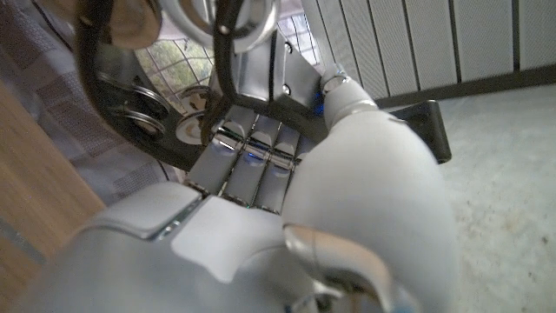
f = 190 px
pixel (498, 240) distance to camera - 41.6 centimetres
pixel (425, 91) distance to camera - 115.9 centimetres
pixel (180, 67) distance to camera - 48.0 centimetres
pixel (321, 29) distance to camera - 155.2 centimetres
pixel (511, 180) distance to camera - 51.8 centimetres
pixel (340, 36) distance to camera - 144.9 centimetres
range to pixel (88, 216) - 42.2 centimetres
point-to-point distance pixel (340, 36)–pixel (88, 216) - 166.7 centimetres
